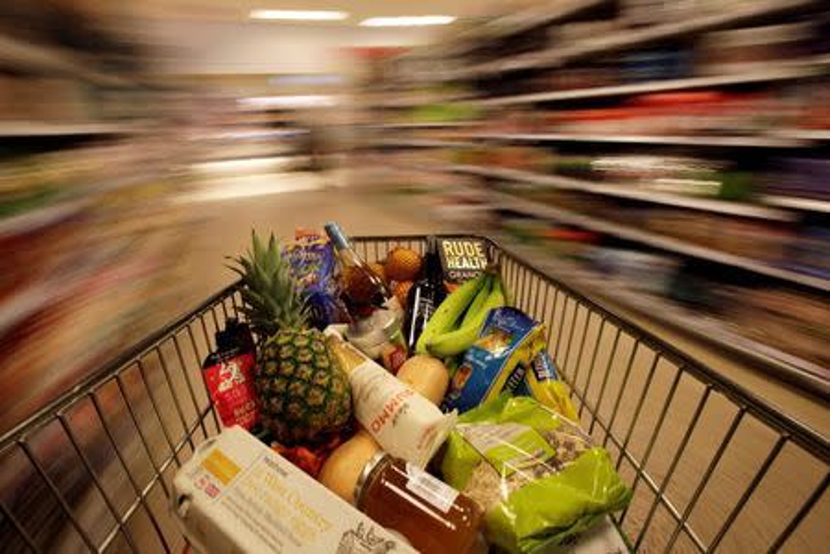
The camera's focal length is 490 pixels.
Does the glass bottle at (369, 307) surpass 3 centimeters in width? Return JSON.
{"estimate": true}
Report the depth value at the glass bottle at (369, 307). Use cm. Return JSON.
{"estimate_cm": 74.6}
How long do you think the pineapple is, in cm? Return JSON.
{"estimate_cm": 25.4}
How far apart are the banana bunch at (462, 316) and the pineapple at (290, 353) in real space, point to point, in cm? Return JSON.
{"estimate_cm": 32.6}
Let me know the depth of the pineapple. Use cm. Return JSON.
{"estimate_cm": 57.2}
